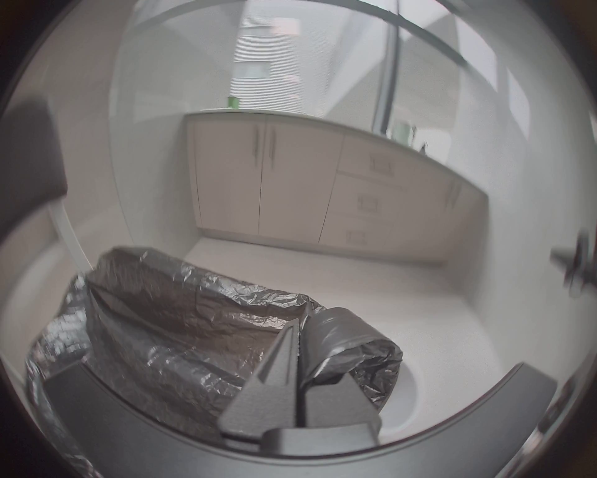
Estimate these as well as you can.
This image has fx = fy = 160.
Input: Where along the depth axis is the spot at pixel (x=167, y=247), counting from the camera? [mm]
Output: The depth is 662 millimetres.
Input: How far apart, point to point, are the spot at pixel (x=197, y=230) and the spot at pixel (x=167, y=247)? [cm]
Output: About 30.2 centimetres.
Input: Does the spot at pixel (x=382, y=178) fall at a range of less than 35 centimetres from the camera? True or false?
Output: false
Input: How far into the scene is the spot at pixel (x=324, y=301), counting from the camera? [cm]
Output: It's roughly 79.0 centimetres from the lens.
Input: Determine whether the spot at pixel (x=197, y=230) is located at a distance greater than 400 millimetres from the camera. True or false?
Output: true
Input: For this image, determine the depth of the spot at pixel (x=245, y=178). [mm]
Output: 785 millimetres.
